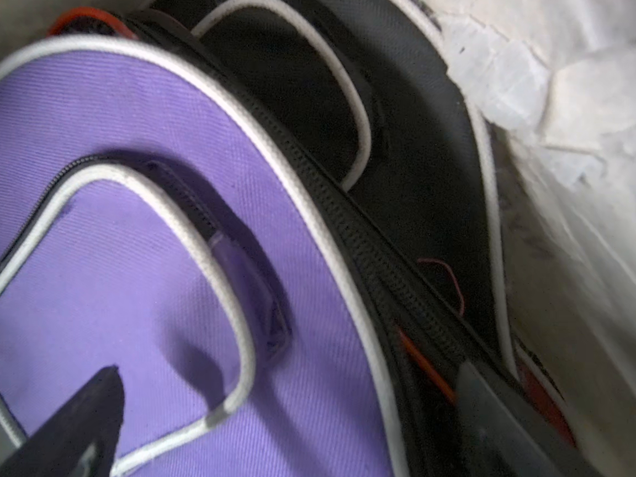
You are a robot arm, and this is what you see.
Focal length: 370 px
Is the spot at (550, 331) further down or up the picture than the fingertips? Up
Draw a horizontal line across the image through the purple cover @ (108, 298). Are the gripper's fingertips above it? No
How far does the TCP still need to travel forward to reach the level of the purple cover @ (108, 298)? About 1.2 inches
